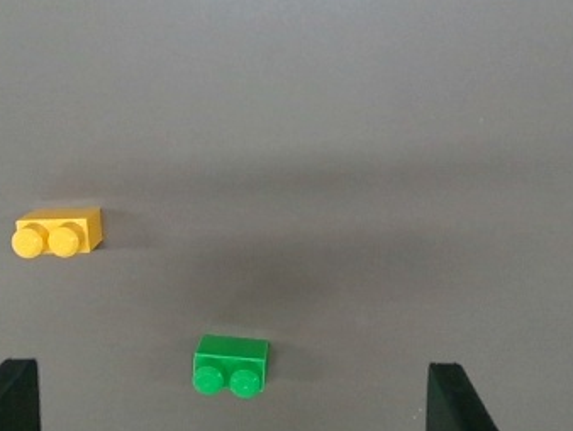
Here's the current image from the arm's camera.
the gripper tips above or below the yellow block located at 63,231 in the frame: below
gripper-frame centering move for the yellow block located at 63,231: 7in left / 2in down
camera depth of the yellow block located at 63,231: 22in
